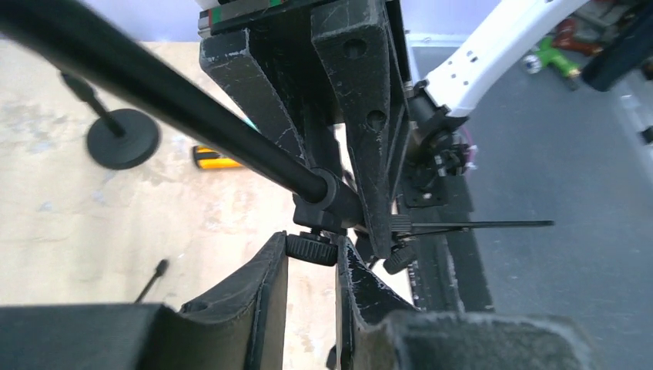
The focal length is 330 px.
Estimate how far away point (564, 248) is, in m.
0.521
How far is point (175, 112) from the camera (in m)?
0.064
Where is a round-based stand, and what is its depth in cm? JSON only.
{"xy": [118, 152], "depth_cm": 50.9}
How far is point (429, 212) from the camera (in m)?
0.526
